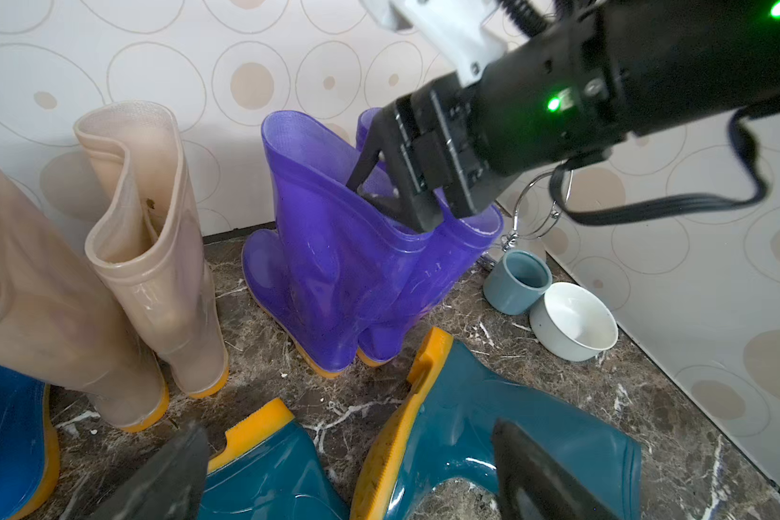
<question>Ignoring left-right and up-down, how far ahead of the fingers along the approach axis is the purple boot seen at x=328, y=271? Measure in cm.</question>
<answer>18.7 cm</answer>
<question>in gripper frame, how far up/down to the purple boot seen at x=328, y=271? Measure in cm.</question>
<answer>Down 4.9 cm</answer>
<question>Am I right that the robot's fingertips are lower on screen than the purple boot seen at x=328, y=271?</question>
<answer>Yes</answer>
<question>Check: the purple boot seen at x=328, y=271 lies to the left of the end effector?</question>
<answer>Yes</answer>
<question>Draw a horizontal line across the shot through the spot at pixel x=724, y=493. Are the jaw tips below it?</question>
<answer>No</answer>
